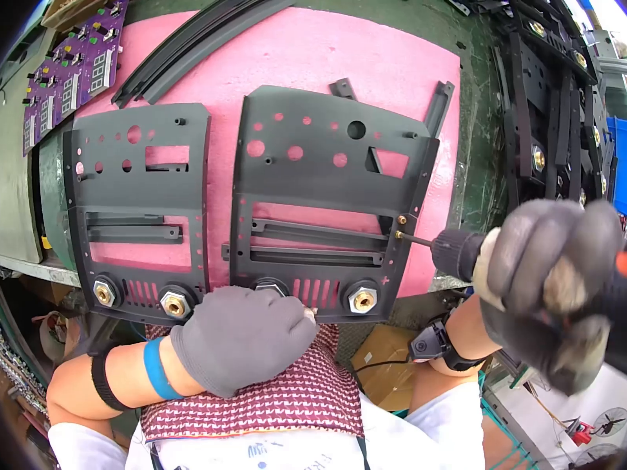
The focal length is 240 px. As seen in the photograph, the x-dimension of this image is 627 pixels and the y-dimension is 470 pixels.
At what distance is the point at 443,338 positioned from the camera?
208mm

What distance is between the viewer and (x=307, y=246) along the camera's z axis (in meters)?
0.21

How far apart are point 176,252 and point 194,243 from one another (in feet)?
0.10

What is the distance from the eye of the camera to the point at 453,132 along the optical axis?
7.76 inches

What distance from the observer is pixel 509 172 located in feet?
0.65

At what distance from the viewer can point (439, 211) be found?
0.23 m

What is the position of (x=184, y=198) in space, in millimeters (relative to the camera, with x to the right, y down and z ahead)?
(-100, -28, 167)

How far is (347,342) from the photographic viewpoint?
4.107ft

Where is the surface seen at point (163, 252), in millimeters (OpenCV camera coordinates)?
(-140, 16, 192)

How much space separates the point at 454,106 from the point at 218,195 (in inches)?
9.47

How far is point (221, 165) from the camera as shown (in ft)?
0.58

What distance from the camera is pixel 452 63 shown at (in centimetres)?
17.1

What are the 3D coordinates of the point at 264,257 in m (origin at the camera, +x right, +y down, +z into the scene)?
(-0.042, 0.019, 0.203)

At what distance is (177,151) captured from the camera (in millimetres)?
165

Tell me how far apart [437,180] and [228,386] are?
255mm
